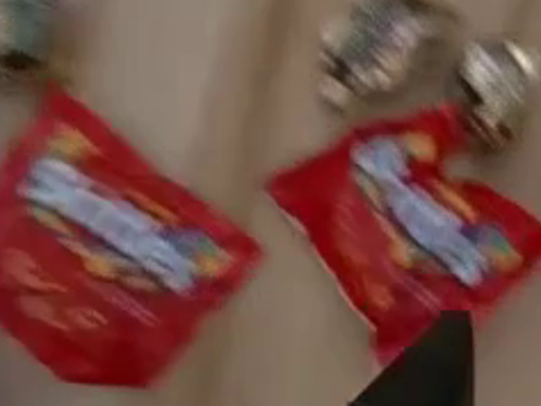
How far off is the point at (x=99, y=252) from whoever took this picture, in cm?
24.4cm
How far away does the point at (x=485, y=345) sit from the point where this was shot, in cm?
23.8cm
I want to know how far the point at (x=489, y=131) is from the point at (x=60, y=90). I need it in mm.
138mm
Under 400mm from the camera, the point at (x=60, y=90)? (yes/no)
yes
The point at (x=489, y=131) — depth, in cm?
22.9cm
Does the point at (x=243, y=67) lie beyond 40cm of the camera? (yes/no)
no
